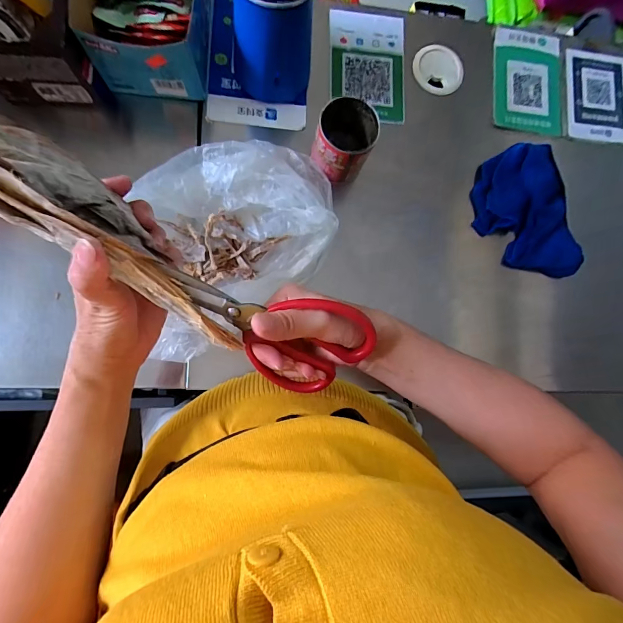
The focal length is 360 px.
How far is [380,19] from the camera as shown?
18.54 inches

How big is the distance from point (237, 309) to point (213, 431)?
113 mm

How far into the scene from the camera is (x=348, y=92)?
17.94 inches

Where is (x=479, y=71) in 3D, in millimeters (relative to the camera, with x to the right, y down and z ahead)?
(227, -325, 481)

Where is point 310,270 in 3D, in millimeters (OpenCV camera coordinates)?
(-1, -46, 407)

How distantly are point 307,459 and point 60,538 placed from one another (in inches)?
6.66

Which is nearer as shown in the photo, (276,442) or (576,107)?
(276,442)

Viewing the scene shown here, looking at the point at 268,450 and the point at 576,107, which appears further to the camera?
the point at 576,107

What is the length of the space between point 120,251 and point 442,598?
0.786 feet

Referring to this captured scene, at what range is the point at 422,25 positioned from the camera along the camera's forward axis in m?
0.471

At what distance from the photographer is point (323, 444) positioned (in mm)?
245

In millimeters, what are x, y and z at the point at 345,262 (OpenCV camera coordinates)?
(43, -62, 451)

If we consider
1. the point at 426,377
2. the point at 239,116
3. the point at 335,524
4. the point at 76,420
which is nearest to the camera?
the point at 335,524

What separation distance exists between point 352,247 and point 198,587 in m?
0.373

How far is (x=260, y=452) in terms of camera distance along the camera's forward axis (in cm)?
24.0

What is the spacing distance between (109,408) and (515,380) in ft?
1.066

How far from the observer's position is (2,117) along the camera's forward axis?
0.398 meters

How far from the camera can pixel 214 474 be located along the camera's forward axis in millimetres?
229

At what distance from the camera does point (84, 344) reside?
25.1 centimetres

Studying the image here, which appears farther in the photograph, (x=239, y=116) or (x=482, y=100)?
(x=482, y=100)

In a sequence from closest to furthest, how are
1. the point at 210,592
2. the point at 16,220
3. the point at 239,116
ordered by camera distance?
1. the point at 210,592
2. the point at 16,220
3. the point at 239,116

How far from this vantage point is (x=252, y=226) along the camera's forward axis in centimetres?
39.6

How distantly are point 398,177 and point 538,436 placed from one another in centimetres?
31.7
